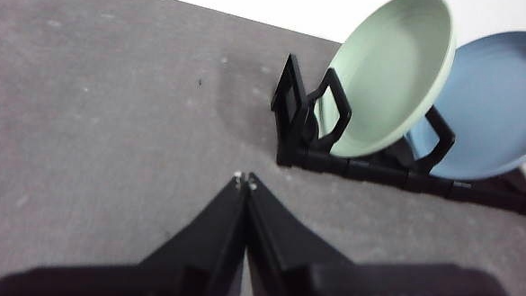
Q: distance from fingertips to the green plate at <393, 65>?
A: Roughly 382 mm
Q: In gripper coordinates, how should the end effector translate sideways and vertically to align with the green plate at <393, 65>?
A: Right by 169 mm, down by 50 mm
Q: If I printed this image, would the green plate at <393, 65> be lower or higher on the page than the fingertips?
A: Higher
